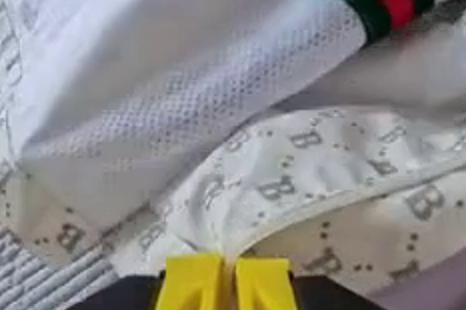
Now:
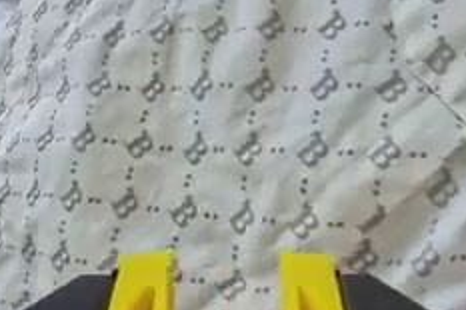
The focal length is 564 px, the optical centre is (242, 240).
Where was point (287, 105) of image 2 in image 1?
moved
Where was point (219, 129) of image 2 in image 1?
moved
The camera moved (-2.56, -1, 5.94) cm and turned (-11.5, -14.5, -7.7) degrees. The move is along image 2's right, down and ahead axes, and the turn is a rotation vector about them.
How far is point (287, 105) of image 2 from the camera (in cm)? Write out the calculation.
Same point in image 1: it moved, so can't triangulate
Depth by eye ≈ 24.2 cm
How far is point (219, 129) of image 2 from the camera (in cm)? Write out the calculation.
Same point in image 1: it moved, so can't triangulate
Depth by eye ≈ 25.6 cm
